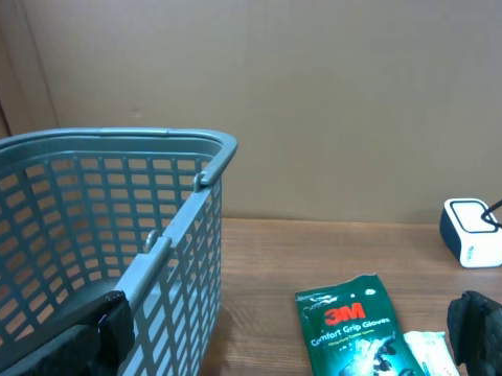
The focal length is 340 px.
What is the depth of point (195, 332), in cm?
36.3
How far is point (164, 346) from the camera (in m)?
0.265
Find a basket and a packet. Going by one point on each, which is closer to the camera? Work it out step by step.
Basket: pixel (75, 193), depth ~ 51.1 cm
Packet: pixel (356, 345), depth ~ 43.8 cm
Compare the depths: 43.8 < 51.1
Closer: packet
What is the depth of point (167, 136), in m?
0.454
